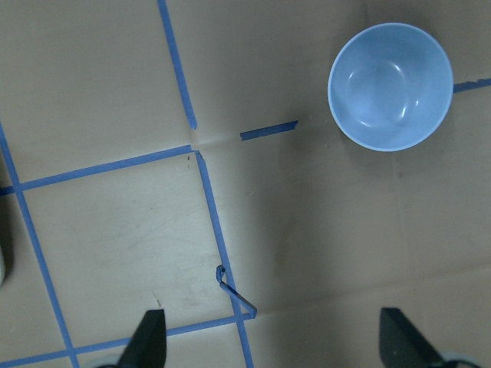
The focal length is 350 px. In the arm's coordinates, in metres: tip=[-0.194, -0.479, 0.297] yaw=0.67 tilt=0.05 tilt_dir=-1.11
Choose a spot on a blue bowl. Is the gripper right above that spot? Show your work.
Blue bowl: at (390, 86)
Spot straight below the gripper: (259, 194)
Offset right in the image ≈ 0.157 m
Offset up in the image ≈ 0.133 m
Image right, in the arm's axes = (cos(yaw), sin(yaw)) = (cos(0.67), sin(0.67)) = (0.784, 0.621)
Image up, in the arm's axes = (-sin(yaw), cos(yaw)) = (-0.621, 0.784)
Move = offset right × image right + offset up × image up = 0.157 × (0.784, 0.621) + 0.133 × (-0.621, 0.784) = (0.040, 0.202) m
Target = tip + move = (-0.194, -0.479) + (0.040, 0.202) = (-0.154, -0.277) m
Distance to move = √(0.040² + 0.202²) = 0.206 m
Lined up (within 0.02 m)? 0.206 ≥ 0.02, so no
